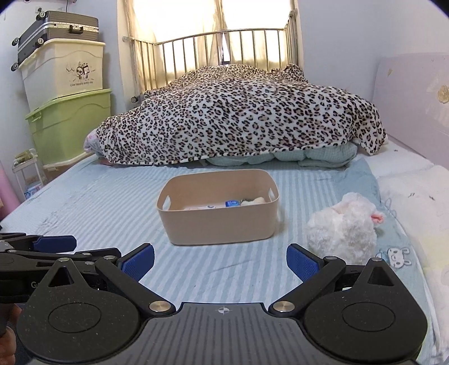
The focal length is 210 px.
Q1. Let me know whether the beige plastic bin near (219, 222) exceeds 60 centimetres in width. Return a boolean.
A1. False

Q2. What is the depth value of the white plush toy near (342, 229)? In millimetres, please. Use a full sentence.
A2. From the lens, the white plush toy near (342, 229) is about 375 millimetres away.

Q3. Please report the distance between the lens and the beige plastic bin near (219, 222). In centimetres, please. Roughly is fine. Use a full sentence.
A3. Measured from the camera, the beige plastic bin near (219, 222) is 48 centimetres away.

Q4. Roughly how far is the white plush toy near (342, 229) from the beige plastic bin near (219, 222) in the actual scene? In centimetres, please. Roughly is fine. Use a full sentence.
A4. Measured point to point, the white plush toy near (342, 229) and the beige plastic bin near (219, 222) are 27 centimetres apart.

